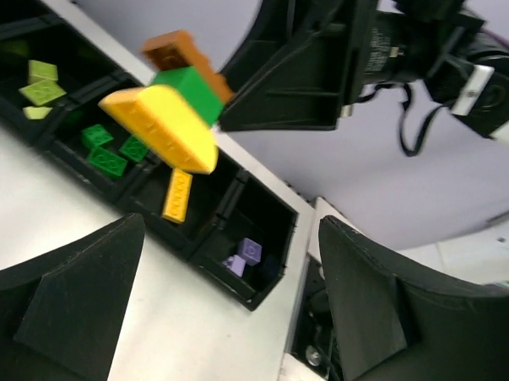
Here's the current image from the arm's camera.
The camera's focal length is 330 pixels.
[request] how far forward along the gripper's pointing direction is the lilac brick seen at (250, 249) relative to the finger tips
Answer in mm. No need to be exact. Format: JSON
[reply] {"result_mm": 169}
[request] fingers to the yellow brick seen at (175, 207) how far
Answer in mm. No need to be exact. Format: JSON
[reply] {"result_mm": 355}
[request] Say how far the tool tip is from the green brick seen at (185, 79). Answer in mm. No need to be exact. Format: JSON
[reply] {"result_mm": 76}
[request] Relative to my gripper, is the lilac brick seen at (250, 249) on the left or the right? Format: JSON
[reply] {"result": "right"}
